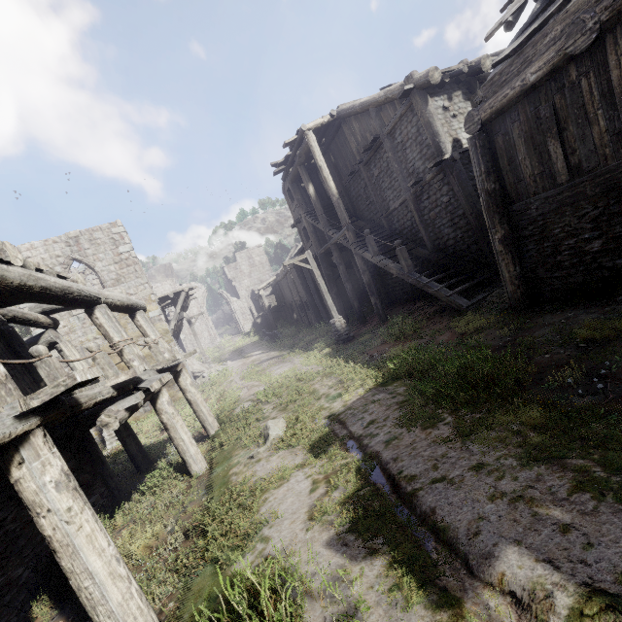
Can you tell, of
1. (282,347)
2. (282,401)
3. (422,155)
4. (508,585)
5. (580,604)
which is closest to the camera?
(580,604)

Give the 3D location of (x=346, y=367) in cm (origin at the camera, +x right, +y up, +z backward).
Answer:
(115, -185, -1010)

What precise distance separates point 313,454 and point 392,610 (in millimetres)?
3017

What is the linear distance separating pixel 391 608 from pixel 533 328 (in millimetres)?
6427

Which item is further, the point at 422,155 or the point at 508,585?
the point at 422,155

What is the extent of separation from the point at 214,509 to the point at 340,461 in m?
2.17

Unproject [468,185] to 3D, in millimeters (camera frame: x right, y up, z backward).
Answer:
(5665, 4515, -11156)

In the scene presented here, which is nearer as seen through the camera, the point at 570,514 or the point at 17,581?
the point at 570,514

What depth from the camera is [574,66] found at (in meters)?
5.67

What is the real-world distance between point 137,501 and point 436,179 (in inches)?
547

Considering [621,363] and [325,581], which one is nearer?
[325,581]

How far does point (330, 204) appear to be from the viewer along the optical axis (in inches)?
803

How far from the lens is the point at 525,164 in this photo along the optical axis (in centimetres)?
704

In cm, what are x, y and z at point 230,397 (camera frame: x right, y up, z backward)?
(-342, -371, -1327)

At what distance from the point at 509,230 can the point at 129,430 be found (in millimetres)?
12283

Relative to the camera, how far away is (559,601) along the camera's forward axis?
1969 millimetres

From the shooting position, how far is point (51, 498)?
3145mm

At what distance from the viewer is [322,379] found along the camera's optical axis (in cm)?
996

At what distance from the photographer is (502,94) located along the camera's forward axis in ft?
22.4

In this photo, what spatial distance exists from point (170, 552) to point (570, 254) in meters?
9.51

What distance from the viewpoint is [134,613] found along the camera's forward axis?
10.6 ft

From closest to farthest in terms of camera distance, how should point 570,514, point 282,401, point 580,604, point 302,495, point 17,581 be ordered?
point 580,604
point 570,514
point 302,495
point 17,581
point 282,401

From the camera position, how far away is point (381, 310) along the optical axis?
51.2ft
